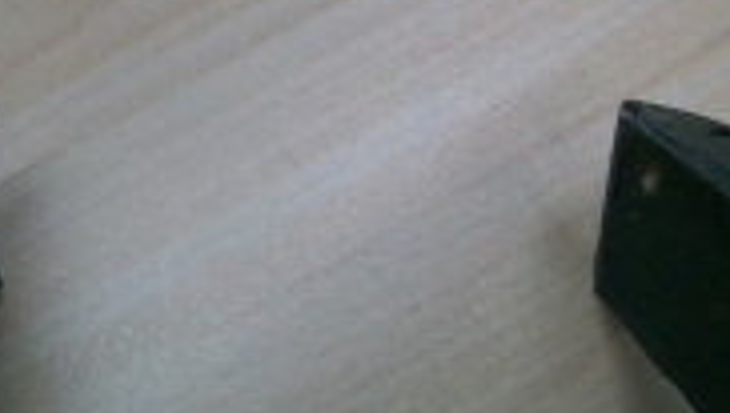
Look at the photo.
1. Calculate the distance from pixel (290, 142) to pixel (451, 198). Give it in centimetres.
2.1 centimetres
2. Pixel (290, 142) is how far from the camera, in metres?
0.112 metres
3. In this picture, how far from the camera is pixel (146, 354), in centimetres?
10.1 centimetres
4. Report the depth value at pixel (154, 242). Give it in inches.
4.2 inches
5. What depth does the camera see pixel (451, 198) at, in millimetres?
114 millimetres
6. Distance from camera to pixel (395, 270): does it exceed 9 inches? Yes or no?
no
